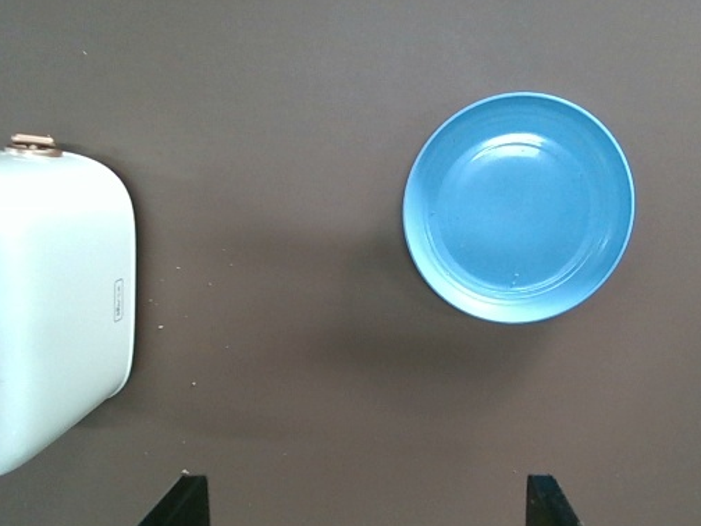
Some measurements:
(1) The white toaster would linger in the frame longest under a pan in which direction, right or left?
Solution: left
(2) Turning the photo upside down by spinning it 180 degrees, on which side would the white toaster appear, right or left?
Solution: right
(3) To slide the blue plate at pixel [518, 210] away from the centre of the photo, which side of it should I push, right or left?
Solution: left
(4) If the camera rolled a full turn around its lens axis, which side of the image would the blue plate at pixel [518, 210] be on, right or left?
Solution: right
